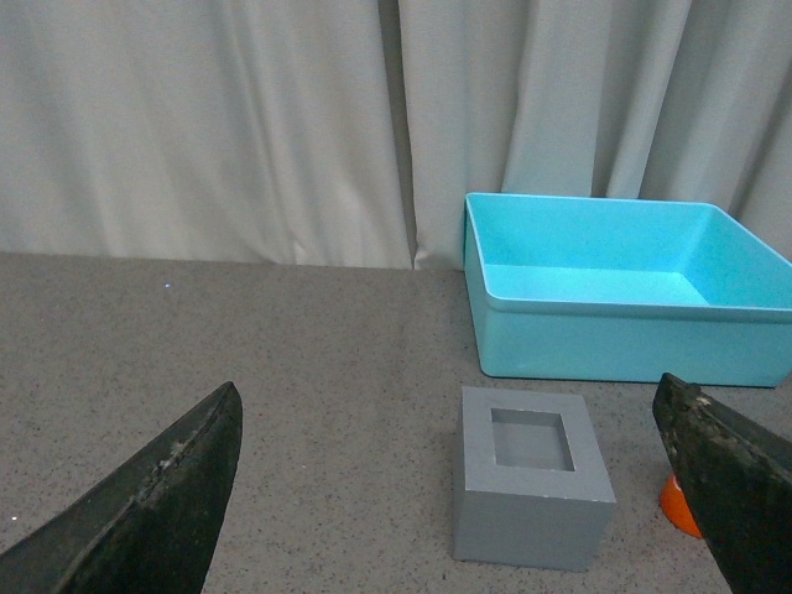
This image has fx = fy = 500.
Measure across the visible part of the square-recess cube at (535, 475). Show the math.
Real size ≈ 11.8 cm
Edges: (528, 566), (542, 392)
Size in the image = √((542 - 528)² + (566 - 392)²) = 175 px
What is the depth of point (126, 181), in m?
0.62
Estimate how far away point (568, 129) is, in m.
0.57
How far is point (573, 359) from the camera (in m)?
0.47
